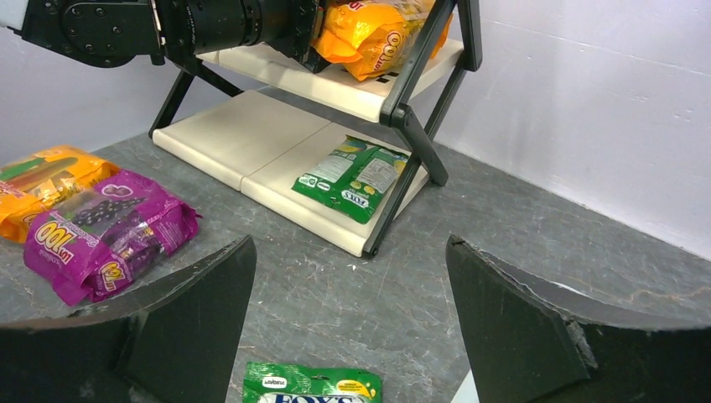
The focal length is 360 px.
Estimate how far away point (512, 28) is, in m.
0.594
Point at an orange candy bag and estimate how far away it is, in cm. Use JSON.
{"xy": [40, 180], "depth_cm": 47.6}
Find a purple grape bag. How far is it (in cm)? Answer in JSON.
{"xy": [121, 224], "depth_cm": 42.6}
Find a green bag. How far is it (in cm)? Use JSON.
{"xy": [277, 382], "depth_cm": 35.0}
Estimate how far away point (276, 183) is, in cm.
57.0
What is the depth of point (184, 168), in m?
0.624
